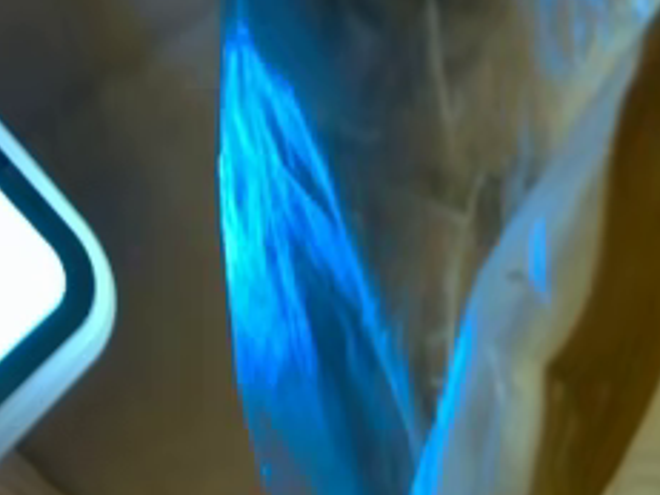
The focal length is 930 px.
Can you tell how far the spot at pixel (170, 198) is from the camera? 10 inches.
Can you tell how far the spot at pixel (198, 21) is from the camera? 9 inches.
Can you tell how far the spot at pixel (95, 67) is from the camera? 10 inches.
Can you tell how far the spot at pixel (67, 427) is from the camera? 11 inches.
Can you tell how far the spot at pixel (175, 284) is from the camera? 11 inches.
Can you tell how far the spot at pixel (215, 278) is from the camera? 11 inches.
